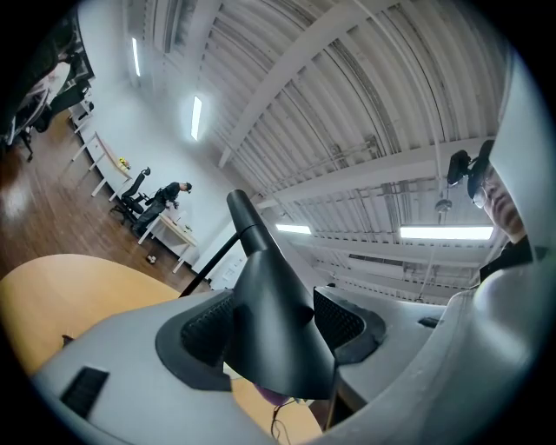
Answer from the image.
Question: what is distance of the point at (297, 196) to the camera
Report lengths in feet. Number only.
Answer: 8.1

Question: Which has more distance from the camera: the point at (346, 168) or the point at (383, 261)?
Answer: point at (383, 261)

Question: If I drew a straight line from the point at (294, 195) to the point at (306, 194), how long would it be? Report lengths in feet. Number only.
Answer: 0.9

